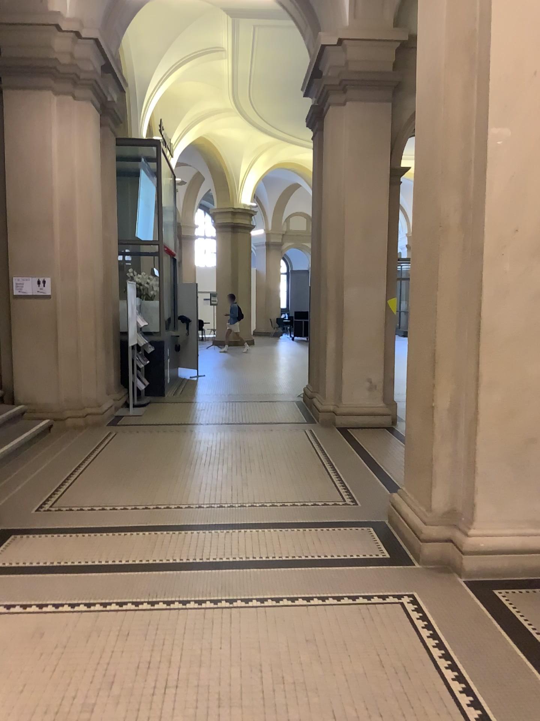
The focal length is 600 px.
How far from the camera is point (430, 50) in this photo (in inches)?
144

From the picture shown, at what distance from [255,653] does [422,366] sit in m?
1.98

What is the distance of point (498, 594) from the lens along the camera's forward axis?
3201 millimetres

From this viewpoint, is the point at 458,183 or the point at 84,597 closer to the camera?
the point at 84,597

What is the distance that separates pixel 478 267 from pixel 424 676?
82.8 inches

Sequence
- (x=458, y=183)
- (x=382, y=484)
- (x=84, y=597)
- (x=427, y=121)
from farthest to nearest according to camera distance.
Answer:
(x=382, y=484), (x=427, y=121), (x=458, y=183), (x=84, y=597)

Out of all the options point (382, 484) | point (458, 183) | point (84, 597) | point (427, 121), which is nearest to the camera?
point (84, 597)

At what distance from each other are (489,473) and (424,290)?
3.74ft

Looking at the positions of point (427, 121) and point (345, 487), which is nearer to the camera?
point (427, 121)

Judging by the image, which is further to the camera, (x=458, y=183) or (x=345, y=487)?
(x=345, y=487)

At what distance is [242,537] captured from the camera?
3902 mm

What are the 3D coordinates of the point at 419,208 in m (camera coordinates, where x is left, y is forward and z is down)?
(-0.94, 3.74, -0.90)

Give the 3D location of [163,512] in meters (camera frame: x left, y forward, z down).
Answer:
(0.77, 4.33, 1.16)

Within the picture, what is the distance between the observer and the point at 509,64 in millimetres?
3246

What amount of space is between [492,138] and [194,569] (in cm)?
295

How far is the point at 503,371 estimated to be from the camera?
3.35 metres

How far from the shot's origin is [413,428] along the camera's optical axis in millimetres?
4012

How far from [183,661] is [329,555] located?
4.32 feet

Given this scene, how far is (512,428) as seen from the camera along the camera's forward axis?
335cm

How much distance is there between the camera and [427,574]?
11.2 ft

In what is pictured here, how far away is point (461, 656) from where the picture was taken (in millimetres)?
2607

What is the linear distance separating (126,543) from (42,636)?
1.07 m

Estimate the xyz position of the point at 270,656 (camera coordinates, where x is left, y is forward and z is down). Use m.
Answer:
(0.00, 2.62, 1.33)
